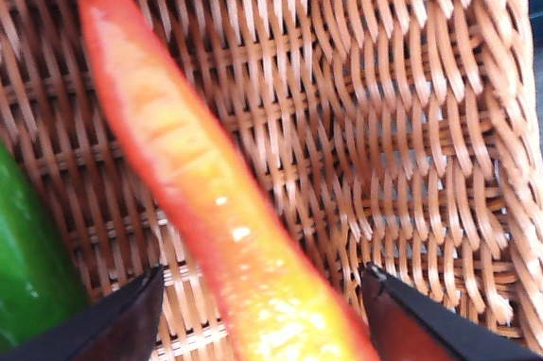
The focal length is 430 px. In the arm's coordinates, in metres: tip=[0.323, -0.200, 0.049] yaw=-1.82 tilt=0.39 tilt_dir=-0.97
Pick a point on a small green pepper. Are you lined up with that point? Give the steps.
Small green pepper: pixel (18, 285)
Going straight down, the gripper lands at: (267, 294)
Error right in the picture ≈ -0.063 m
Error up in the picture ≈ 0.009 m
Picture right, in the arm's axes = (cos(yaw), sin(yaw)) = (cos(-1.82), sin(-1.82)) = (-0.247, -0.969)
Picture up, in the arm's axes = (-sin(yaw), cos(yaw)) = (0.969, -0.247)
Move = error right × picture right + error up × picture up = -0.063 × (-0.247, -0.969) + 0.009 × (0.969, -0.247) = (0.024, 0.059) m
New position = tip + move = (0.323, -0.200) + (0.024, 0.059) = (0.347, -0.141) m
Distance to move = √(0.024² + 0.059²) = 0.064 m
Lined up (within 0.02 m)? 0.064 ≥ 0.02, so no
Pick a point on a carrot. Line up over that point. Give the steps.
Carrot: pixel (305, 351)
Going straight down, the gripper lands at: (267, 294)
Error right in the picture ≈ 0.007 m
Error up in the picture ≈ -0.013 m
Picture right, in the arm's axes = (cos(yaw), sin(yaw)) = (cos(-1.82), sin(-1.82)) = (-0.247, -0.969)
Picture up, in the arm's axes = (-sin(yaw), cos(yaw)) = (0.969, -0.247)
Move = error right × picture right + error up × picture up = 0.007 × (-0.247, -0.969) + (-0.013) × (0.969, -0.247) = (-0.014, -0.004) m
New position = tip + move = (0.323, -0.200) + (-0.014, -0.004) = (0.309, -0.204) m
Distance to move = √((-0.014)² + (-0.004)²) = 0.015 m
Lined up to begin with (within 0.02 m)? 0.015 < 0.02, so yes
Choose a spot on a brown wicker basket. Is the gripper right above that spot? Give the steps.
Brown wicker basket: pixel (369, 87)
Going straight down, the gripper lands at: (267, 294)
Error right in the picture ≈ 0.039 m
Error up in the picture ≈ 0.062 m
Picture right, in the arm's axes = (cos(yaw), sin(yaw)) = (cos(-1.82), sin(-1.82)) = (-0.247, -0.969)
Picture up, in the arm's axes = (-sin(yaw), cos(yaw)) = (0.969, -0.247)
Move = error right × picture right + error up × picture up = 0.039 × (-0.247, -0.969) + 0.062 × (0.969, -0.247) = (0.050, -0.053) m
New position = tip + move = (0.323, -0.200) + (0.050, -0.053) = (0.373, -0.253) m
Distance to move = √(0.050² + (-0.053)²) = 0.073 m
Lined up (within 0.02 m)? 0.073 ≥ 0.02, so no
